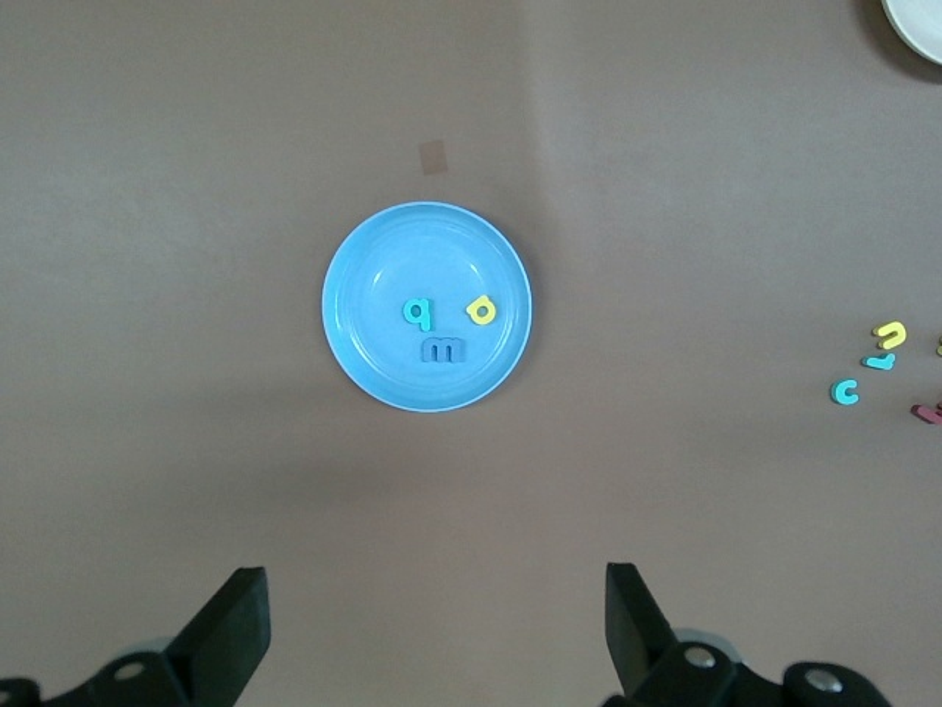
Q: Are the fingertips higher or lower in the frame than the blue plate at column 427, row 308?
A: lower
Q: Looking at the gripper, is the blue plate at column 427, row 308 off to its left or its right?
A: left
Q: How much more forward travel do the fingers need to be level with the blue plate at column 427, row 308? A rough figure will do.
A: 40 centimetres
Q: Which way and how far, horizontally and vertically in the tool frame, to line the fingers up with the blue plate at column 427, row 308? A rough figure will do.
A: left: 4 centimetres / up: 8 centimetres
